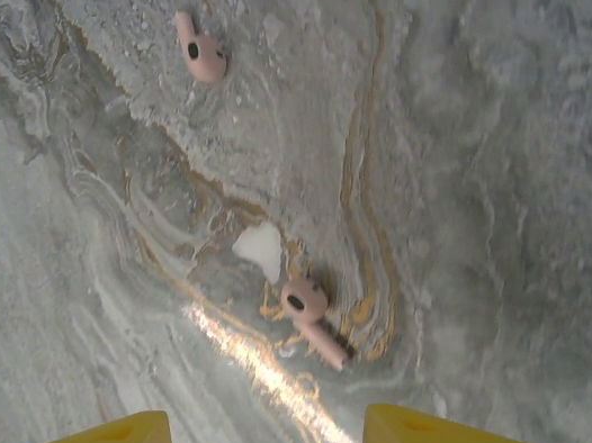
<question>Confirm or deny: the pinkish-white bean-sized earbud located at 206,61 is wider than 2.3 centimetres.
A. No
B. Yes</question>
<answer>A. No</answer>
